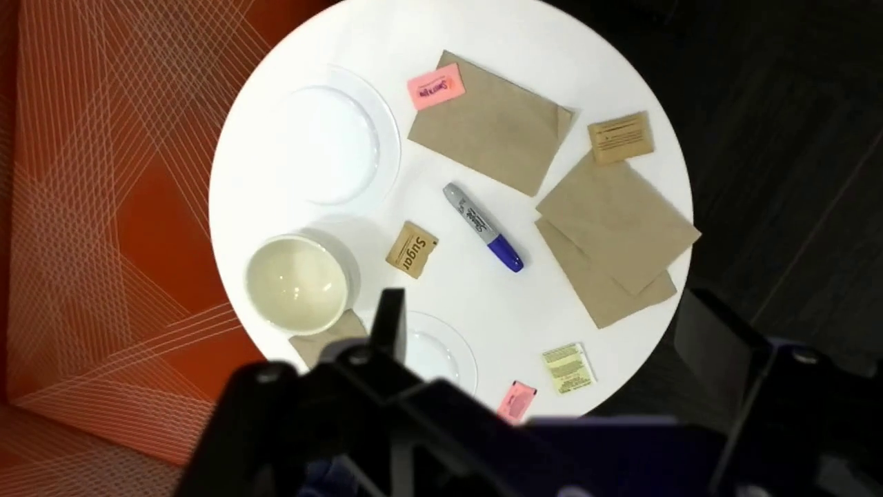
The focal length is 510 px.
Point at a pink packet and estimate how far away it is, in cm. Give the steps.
Location: (436, 85)
Edges: (411, 96), (460, 78)
Size in the image = sqrt((460 - 411)**2 + (96 - 78)**2) = 52 px
Actual size ~ 6.1 cm
Distance = focal length * actual size / size in the image = 510 * 6.1 / 52 = 59.8 cm
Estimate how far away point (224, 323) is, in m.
1.095
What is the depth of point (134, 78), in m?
0.954
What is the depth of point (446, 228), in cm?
62.9
